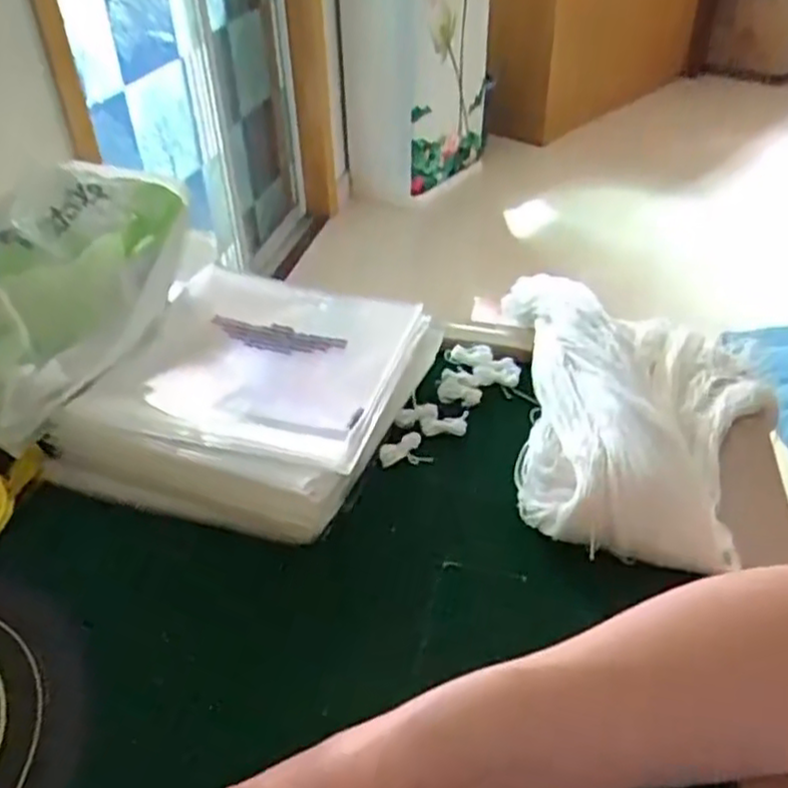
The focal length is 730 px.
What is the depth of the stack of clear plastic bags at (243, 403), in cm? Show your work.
Edges: (44, 477), (442, 332)
Actual size ≈ 32.1 cm
Size in the image = √((442 - 44)² + (477 - 332)²) = 424 px
Depth = focal length · actual size / size in the image = 730 · 32.1 / 424 = 55.3 cm
